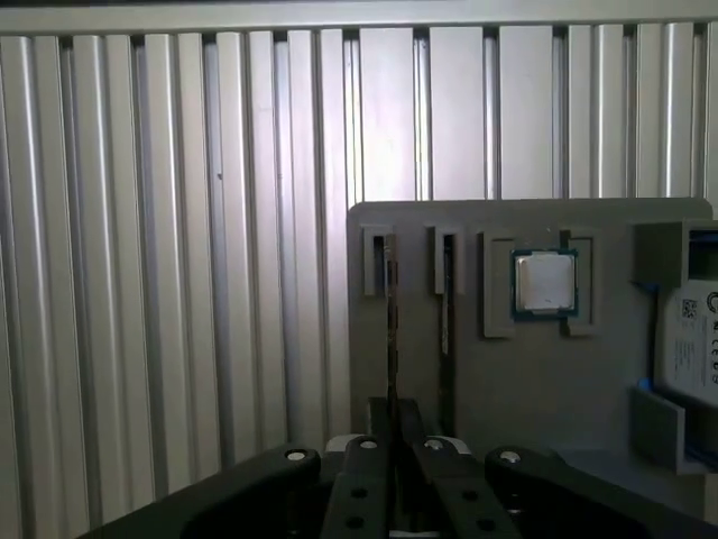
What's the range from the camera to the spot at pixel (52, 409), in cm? 25.5 centimetres
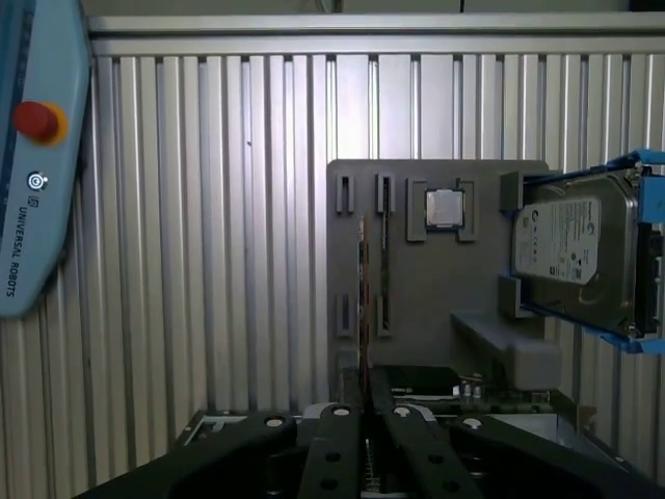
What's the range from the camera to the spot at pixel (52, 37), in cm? 34.4 centimetres
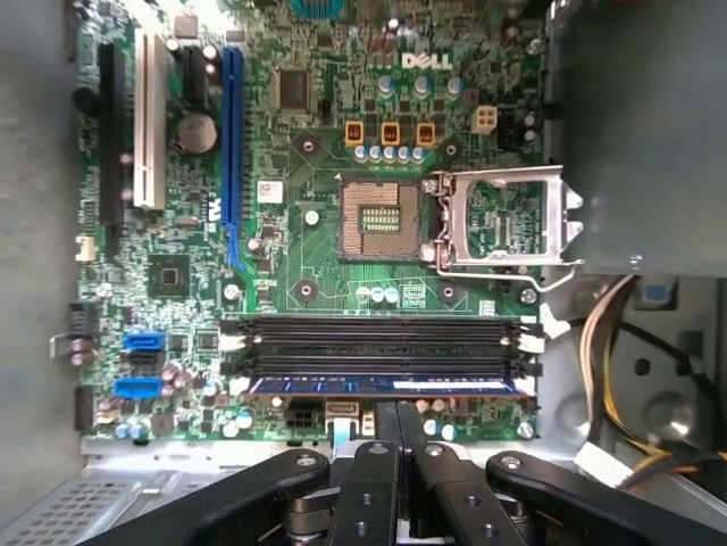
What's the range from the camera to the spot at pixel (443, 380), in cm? 22.5 centimetres
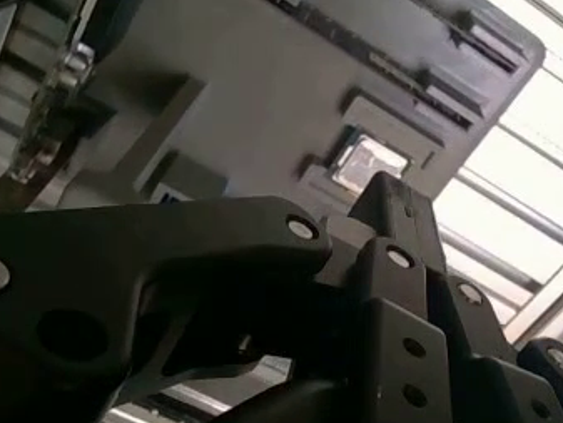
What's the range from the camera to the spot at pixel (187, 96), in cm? 34.4 centimetres
